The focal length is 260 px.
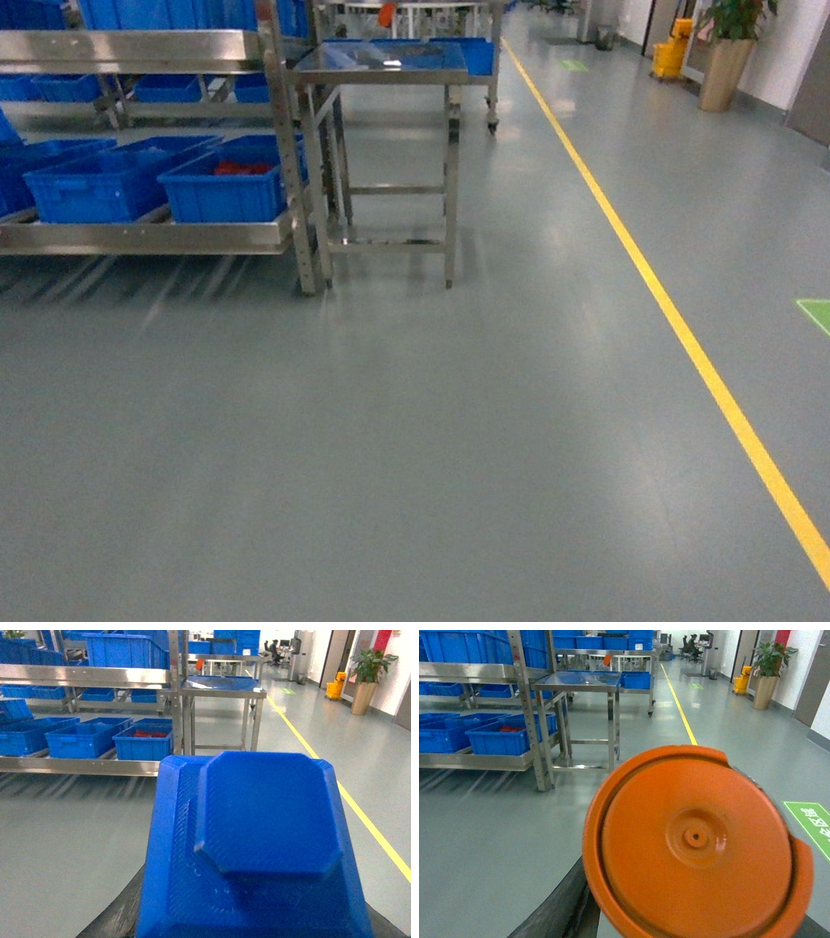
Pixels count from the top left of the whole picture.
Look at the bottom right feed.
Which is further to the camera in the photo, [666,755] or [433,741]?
[433,741]

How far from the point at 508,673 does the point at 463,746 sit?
0.715 m

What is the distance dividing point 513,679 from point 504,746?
427mm

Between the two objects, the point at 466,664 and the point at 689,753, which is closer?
the point at 689,753

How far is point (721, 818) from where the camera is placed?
7.3 cm

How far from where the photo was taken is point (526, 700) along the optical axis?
159.9 cm

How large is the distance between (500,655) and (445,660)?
278 millimetres

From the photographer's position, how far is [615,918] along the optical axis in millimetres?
67

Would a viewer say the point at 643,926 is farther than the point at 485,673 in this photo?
No

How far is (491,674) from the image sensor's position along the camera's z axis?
4.606 feet

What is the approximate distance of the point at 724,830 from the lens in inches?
2.89

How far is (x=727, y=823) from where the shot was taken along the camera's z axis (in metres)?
0.073

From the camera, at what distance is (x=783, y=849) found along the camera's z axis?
69mm

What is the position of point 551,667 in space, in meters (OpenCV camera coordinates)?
(-0.635, -0.996, 2.082)

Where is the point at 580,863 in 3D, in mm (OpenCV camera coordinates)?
(-15, 22, 77)

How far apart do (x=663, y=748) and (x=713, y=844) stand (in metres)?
0.030

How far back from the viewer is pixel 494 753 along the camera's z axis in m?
1.707
